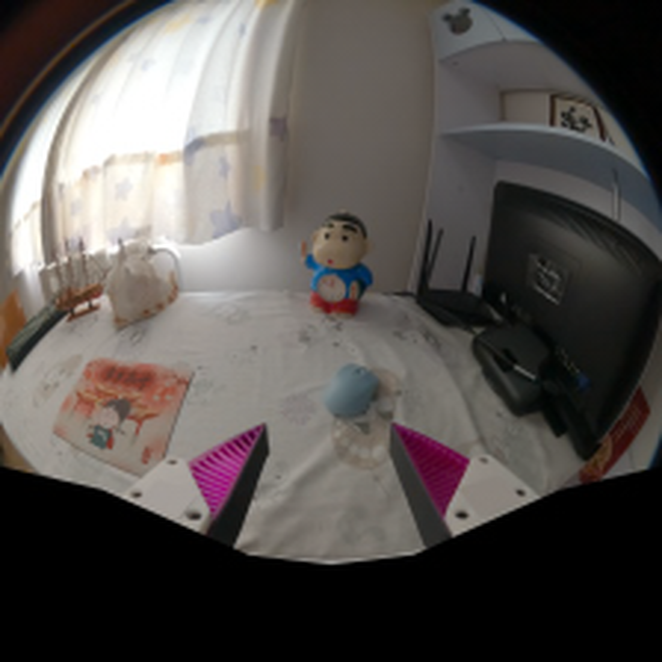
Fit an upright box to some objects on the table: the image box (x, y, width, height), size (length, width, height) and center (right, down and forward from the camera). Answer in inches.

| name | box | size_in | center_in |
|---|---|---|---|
| blue computer mouse | [325, 364, 53, 53] | [2.8, 2.0, 1.5] | [1.1, 3.4, 14.0] |

